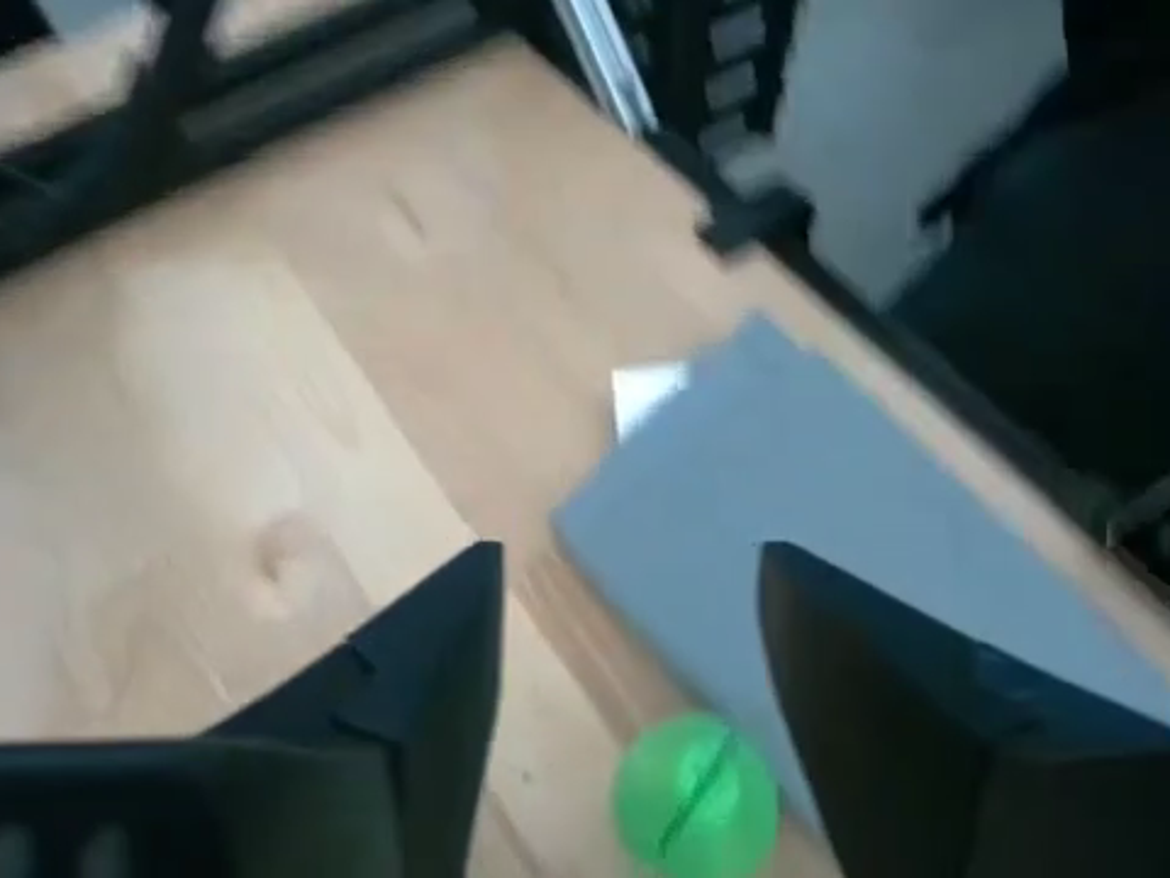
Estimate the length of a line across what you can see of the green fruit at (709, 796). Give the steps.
Actual size ≈ 4.5 cm
Edge pixels: (615, 796), (776, 796)
Apparent size = 776 - 615 = 161 px
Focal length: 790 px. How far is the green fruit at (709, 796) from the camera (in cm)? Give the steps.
Distance from the camera = focal length × actual size / apparent size = 790 × 4.5 / 161 = 22.1 cm
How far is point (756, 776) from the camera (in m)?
0.216
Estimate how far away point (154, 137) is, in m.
0.396
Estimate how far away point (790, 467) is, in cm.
29.5
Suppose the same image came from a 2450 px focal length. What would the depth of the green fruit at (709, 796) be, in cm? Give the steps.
Distance from the camera = focal length × actual size / apparent size = 2450 × 4.5 / 161 = 68.5 cm
